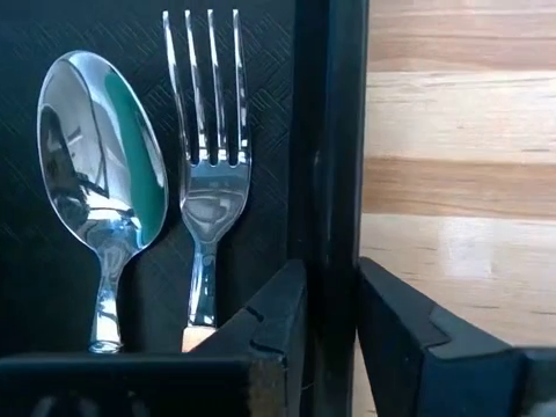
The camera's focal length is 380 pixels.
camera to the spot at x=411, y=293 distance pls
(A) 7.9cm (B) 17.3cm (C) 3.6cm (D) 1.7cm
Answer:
(A)
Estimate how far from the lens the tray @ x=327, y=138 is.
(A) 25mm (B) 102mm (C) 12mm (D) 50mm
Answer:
(B)
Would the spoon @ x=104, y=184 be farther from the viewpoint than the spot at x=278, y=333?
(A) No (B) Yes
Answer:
(B)
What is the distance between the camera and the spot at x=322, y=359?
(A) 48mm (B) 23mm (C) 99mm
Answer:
(C)
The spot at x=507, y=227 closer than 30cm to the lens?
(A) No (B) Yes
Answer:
(B)
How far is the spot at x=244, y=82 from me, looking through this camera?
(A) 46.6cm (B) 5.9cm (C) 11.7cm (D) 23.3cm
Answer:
(C)
